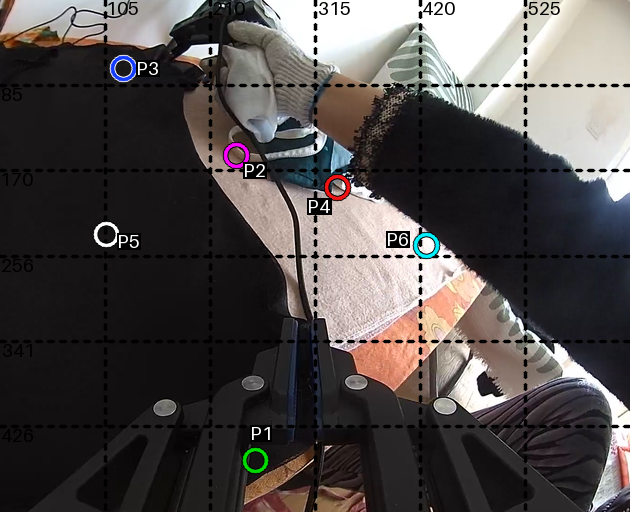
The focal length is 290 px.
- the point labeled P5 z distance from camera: 12.1 centimeters
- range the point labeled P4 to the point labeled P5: 24.6 centimeters
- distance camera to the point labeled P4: 31.5 centimeters
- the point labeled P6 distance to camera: 37.8 centimeters
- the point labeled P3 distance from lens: 22.3 centimeters
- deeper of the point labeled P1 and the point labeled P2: The point labeled P2
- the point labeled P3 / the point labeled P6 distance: 46.1 centimeters
